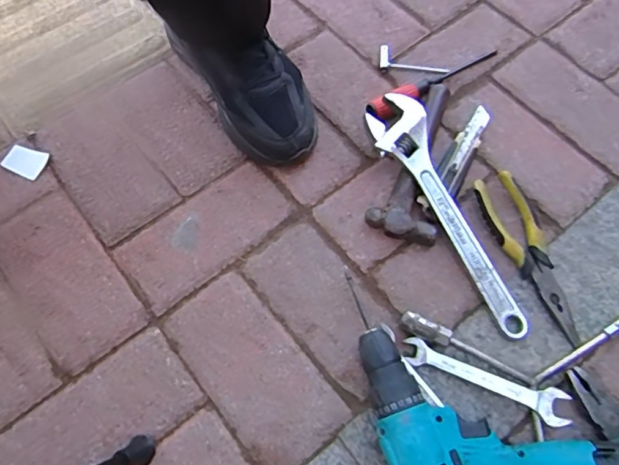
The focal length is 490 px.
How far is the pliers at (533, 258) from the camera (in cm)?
50.6
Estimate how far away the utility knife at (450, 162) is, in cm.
56.0
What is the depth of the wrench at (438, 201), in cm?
52.0
